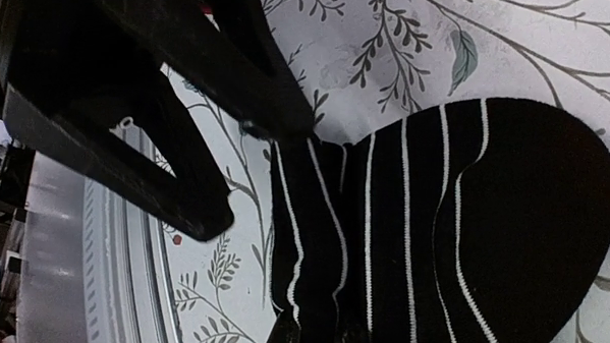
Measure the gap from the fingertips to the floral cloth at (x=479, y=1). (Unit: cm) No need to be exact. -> 12 centimeters.
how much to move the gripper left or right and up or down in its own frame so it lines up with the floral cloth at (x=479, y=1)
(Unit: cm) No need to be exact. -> Right: 6 centimeters / up: 9 centimeters.
